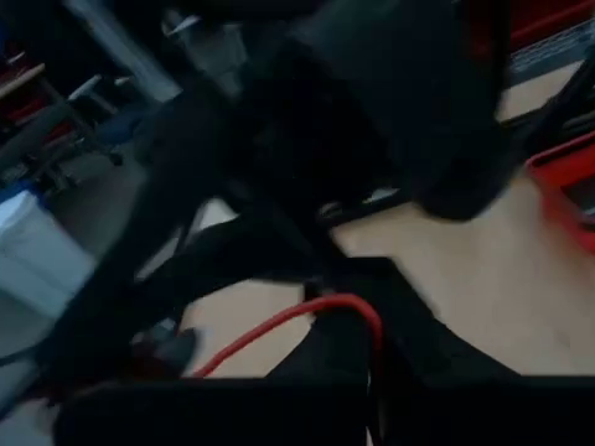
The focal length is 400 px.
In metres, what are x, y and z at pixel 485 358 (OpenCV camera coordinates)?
(0.030, 0.022, 0.062)

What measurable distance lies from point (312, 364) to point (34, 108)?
13.737 feet

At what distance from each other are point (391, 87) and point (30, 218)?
7.918 ft

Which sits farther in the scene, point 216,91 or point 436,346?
point 216,91

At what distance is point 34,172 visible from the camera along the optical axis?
340.9cm

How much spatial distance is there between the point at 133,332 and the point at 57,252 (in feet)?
7.955

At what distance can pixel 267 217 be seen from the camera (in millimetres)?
125

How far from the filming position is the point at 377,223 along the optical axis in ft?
1.671

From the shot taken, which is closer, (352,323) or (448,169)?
(352,323)

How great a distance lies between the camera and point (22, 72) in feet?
10.852

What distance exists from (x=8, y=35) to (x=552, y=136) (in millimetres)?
4743

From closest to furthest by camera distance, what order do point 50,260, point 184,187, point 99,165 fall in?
point 184,187 → point 50,260 → point 99,165

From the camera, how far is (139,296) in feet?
0.398

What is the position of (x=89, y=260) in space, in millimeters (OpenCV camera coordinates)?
(-1185, 218, 2411)

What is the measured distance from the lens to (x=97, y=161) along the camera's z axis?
13.242 ft

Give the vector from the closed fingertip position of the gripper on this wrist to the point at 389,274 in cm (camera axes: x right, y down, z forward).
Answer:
(1.2, -0.2, 3.1)

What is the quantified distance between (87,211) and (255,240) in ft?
11.649

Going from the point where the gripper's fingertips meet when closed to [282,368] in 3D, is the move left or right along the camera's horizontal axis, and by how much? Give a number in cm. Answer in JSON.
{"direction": "left", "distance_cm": 2.3}

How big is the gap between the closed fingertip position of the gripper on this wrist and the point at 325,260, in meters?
0.048

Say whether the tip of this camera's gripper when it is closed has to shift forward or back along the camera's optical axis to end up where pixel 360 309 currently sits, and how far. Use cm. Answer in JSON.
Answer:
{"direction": "back", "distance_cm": 2.6}

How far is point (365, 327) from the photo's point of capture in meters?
0.075

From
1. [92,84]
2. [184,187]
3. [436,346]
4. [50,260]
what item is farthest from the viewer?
[92,84]

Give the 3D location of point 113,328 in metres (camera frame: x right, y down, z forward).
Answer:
(-0.052, 0.030, 0.119)

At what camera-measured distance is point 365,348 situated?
6.7 cm

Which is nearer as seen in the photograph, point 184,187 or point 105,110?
point 184,187

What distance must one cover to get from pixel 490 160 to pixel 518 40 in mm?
1845

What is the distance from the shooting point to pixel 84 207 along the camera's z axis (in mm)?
3375
